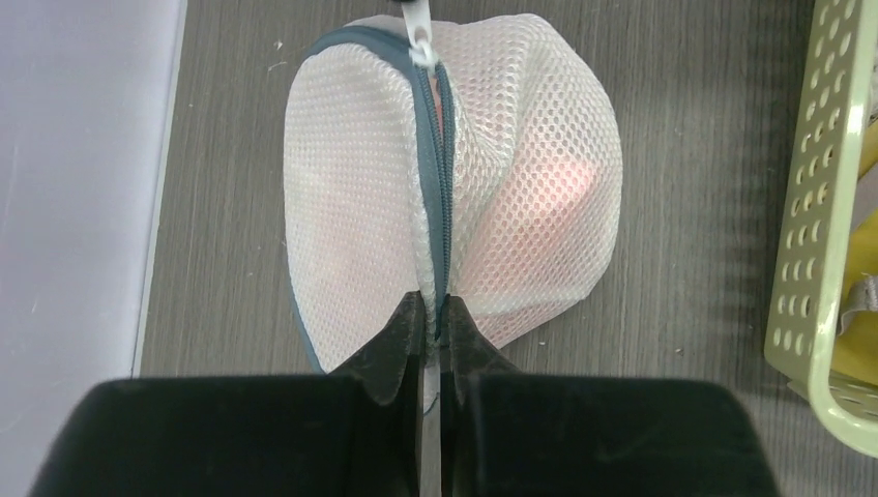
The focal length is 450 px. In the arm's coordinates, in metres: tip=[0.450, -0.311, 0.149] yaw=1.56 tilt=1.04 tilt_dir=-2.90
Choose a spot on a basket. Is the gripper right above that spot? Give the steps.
Basket: at (833, 108)
Spot straight below the gripper: (518, 304)
Error right in the image ≈ 0.134 m
Error up in the image ≈ 0.071 m
Image right, in the arm's axes = (cos(yaw), sin(yaw)) = (cos(1.56), sin(1.56)) = (0.011, 1.000)
Image up, in the arm's axes = (-sin(yaw), cos(yaw)) = (-1.000, 0.011)
Move = error right × image right + error up × image up = 0.134 × (0.011, 1.000) + 0.071 × (-1.000, 0.011) = (-0.070, 0.135) m
Goal = tip + move = (0.450, -0.311) + (-0.070, 0.135) = (0.380, -0.176) m
Length of the move = √((-0.070)² + 0.135²) = 0.152 m
Lined up (within 0.02 m)? 0.152 ≥ 0.02, so no
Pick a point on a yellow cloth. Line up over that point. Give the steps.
Yellow cloth: at (854, 352)
Spot straight below the gripper: (518, 304)
Error right in the image ≈ 0.150 m
Error up in the image ≈ -0.021 m
Image right, in the arm's axes = (cos(yaw), sin(yaw)) = (cos(1.56), sin(1.56)) = (0.011, 1.000)
Image up, in the arm's axes = (-sin(yaw), cos(yaw)) = (-1.000, 0.011)
Move = error right × image right + error up × image up = 0.150 × (0.011, 1.000) + (-0.021) × (-1.000, 0.011) = (0.023, 0.150) m
Goal = tip + move = (0.450, -0.311) + (0.023, 0.150) = (0.473, -0.161) m
Length of the move = √(0.023² + 0.150²) = 0.152 m
Lined up before the move (within 0.02 m)? 0.152 ≥ 0.02, so no
